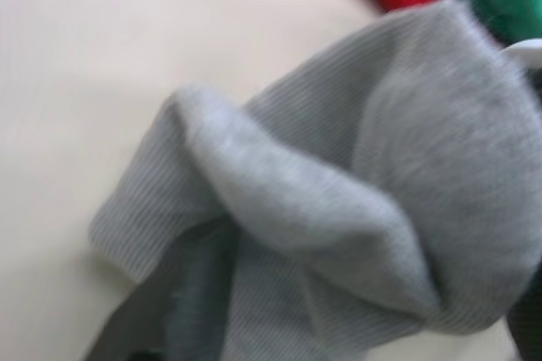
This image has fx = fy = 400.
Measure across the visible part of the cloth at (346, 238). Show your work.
Real size ≈ 6.4 cm
Edge pixels: (275, 85), (393, 339)
Size in pixels = √((393 - 275)² + (339 - 85)²) = 280 px
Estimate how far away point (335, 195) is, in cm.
6.6
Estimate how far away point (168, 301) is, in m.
0.063
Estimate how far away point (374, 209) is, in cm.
6.6
